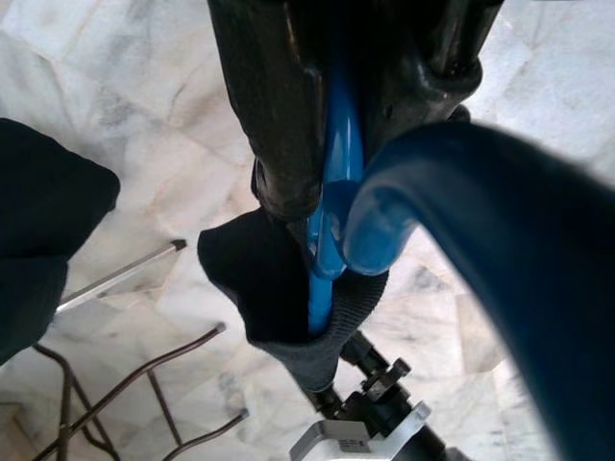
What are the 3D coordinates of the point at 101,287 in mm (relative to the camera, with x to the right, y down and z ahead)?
(-463, 119, 840)

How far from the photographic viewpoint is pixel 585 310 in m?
0.039

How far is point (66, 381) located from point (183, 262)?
0.415 meters

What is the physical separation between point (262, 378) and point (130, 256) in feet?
1.892

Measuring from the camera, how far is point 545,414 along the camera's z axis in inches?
1.99

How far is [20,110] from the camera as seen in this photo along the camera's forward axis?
845 millimetres

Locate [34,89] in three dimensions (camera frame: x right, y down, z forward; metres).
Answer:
(-0.603, -0.317, 0.823)

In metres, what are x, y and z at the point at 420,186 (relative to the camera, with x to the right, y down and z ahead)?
(0.015, -0.006, 0.051)

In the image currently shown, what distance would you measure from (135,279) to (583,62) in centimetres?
119.8

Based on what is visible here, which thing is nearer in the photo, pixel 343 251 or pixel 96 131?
pixel 343 251

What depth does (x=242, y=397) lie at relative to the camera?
1.285 metres

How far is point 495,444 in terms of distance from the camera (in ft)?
4.722

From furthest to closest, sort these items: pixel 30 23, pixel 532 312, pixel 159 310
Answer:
1. pixel 159 310
2. pixel 30 23
3. pixel 532 312

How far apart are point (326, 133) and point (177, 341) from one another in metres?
1.220

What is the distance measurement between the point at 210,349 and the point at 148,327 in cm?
19.9

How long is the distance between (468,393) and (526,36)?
109.3 cm

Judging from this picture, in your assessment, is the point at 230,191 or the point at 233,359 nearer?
the point at 230,191

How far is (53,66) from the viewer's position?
0.802 m

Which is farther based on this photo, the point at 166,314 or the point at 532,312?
the point at 166,314

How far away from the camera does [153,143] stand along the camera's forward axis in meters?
0.879

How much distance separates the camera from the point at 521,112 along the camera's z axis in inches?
33.12

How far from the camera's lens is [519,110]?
83.9cm

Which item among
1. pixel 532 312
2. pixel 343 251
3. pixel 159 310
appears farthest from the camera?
pixel 159 310
